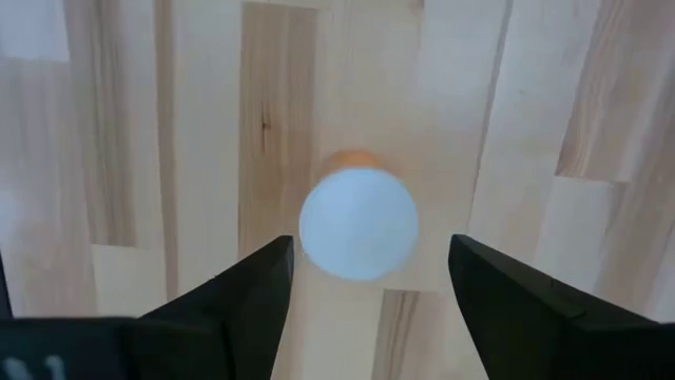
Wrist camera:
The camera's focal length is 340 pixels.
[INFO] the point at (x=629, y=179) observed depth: 8 inches.
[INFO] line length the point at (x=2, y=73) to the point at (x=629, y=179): 14 inches.
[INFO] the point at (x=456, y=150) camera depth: 8 inches.
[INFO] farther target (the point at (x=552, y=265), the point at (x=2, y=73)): The point at (x=552, y=265).
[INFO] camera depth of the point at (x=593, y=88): 7 inches.
